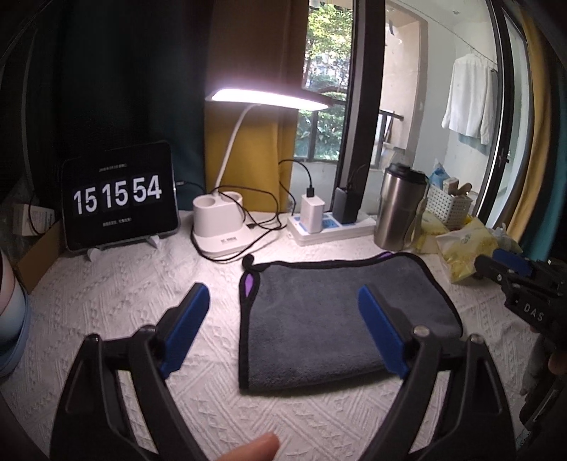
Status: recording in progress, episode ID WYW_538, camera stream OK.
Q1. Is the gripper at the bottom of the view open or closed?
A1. Open

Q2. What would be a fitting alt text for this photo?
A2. A gripper reaches over a table by a window, with a dark cloth pouch, a lamp and a clock display on it.

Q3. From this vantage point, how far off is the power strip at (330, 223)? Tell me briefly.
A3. About 16.7 in.

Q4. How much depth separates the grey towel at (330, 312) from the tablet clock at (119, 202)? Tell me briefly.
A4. Around 2.4 in, I think.

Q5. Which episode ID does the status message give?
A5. WYW_538

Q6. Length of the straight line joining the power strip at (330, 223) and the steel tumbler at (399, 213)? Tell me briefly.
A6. 5.4 in

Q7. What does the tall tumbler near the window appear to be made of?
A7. Metal, likely stainless steel

